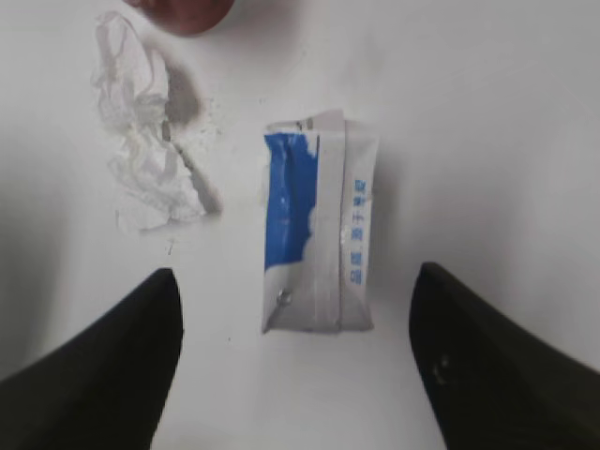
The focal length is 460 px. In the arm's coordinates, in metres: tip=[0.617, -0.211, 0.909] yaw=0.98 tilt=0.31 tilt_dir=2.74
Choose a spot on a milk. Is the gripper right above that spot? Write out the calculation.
Milk: pixel (314, 235)
Going straight down, the gripper lands at: (300, 281)
Offset right in the image ≈ 0.005 m
Offset up in the image ≈ 0.014 m
Image right, in the arm's axes = (cos(yaw), sin(yaw)) = (cos(0.98), sin(0.98)) = (0.557, 0.830)
Image up, in the arm's axes = (-sin(yaw), cos(yaw)) = (-0.830, 0.557)
Move = offset right × image right + offset up × image up = 0.005 × (0.557, 0.830) + 0.014 × (-0.830, 0.557) = (-0.009, 0.012) m
Goal = tip + move = (0.617, -0.211) + (-0.009, 0.012) = (0.608, -0.199) m
Distance to move = √((-0.009)² + 0.012²) = 0.015 m
Lined up (within 0.02 m)? 0.015 < 0.02, so yes
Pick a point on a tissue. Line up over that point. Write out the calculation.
Tissue: pixel (142, 151)
Going straight down, the gripper lands at: (300, 281)
Offset right in the image ≈ -0.079 m
Offset up in the image ≈ 0.041 m
Image right, in the arm's axes = (cos(yaw), sin(yaw)) = (cos(0.98), sin(0.98)) = (0.557, 0.830)
Image up, in the arm's axes = (-sin(yaw), cos(yaw)) = (-0.830, 0.557)
Move = offset right × image right + offset up × image up = -0.079 × (0.557, 0.830) + 0.041 × (-0.830, 0.557) = (-0.078, -0.043) m
Goal = tip + move = (0.617, -0.211) + (-0.078, -0.043) = (0.539, -0.254) m
Distance to move = √((-0.078)² + (-0.043)²) = 0.089 m
Lined up before the move (within 0.02 m)? 0.089 ≥ 0.02, so no
